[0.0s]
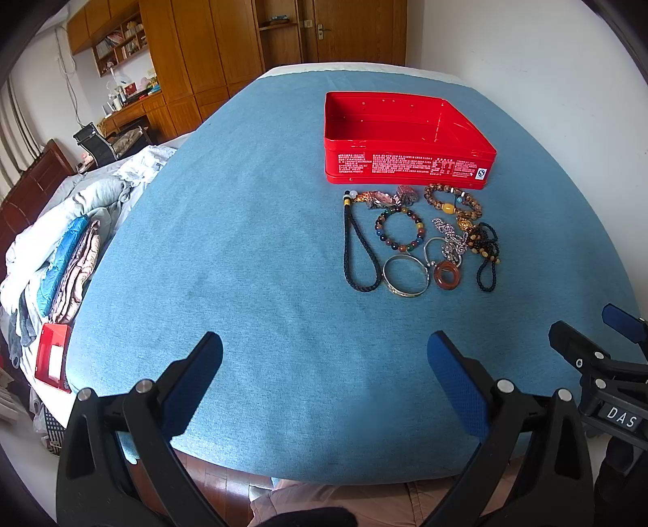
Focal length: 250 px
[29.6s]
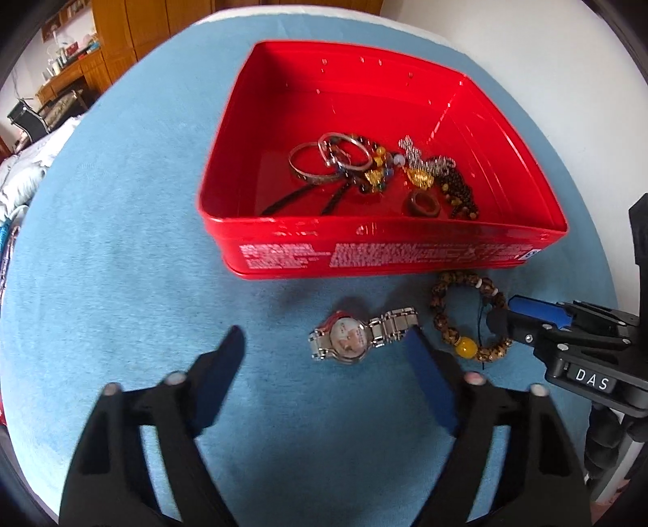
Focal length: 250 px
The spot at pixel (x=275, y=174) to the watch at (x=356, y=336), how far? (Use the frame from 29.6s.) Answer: 125 mm
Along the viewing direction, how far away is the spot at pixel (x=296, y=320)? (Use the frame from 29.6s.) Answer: 130 mm
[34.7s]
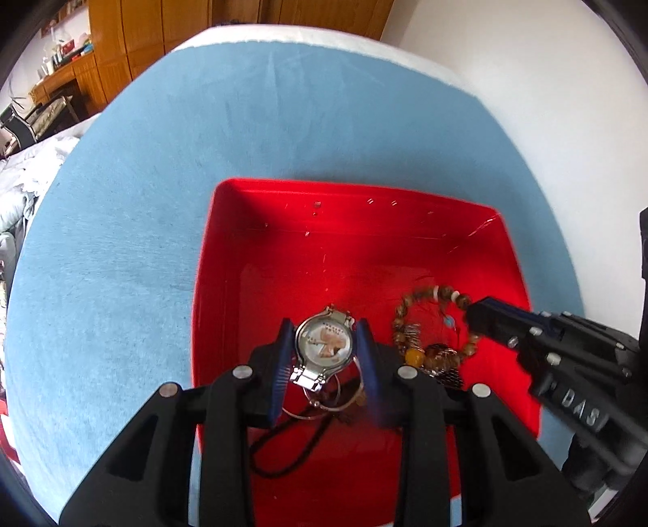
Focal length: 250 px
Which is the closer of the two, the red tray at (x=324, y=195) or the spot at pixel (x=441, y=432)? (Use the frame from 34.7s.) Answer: the spot at pixel (x=441, y=432)
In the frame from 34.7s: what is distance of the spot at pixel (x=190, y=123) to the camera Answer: 254 mm
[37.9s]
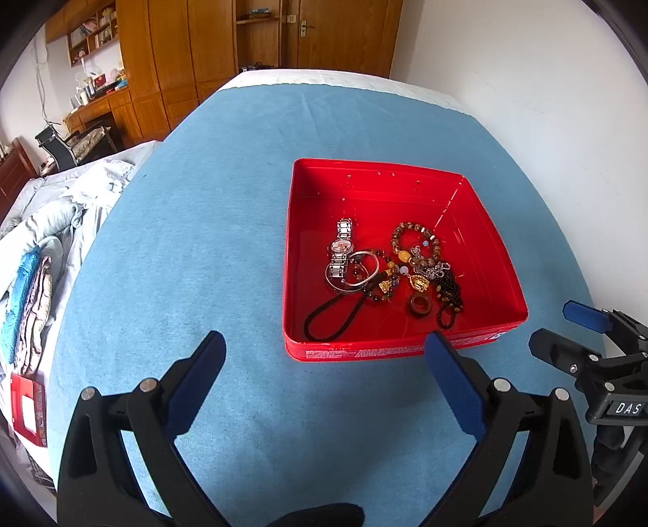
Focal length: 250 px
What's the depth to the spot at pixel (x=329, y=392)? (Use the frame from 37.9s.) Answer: 196 mm
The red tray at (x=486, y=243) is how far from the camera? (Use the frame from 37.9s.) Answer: 271 mm
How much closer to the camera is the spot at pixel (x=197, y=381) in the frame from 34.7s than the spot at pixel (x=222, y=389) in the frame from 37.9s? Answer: 85 mm
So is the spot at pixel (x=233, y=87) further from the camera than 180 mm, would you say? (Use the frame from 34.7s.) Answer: yes
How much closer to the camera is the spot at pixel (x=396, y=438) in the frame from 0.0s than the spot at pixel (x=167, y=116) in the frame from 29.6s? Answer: 47 mm
